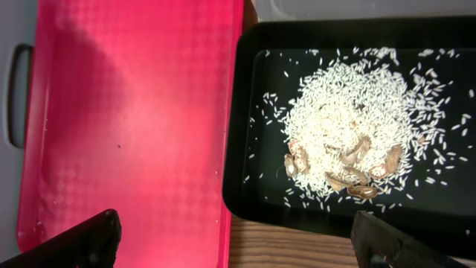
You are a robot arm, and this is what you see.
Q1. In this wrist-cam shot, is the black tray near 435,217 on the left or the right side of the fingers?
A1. right

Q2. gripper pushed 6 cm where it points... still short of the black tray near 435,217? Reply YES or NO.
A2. YES

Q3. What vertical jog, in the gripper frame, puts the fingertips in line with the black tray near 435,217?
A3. 8.7 cm down

